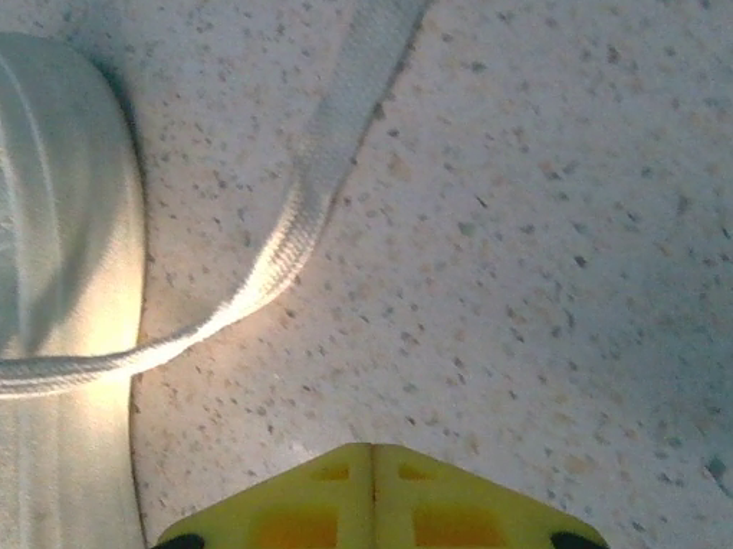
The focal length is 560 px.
distant one of the spot at [673, 99], the shoe near [35, 201]:
The shoe near [35, 201]
farther object (the spot at [713, 200] | the spot at [299, 358]):
The spot at [299, 358]
the spot at [673, 99] → the shoe near [35, 201] length:
15.7 cm
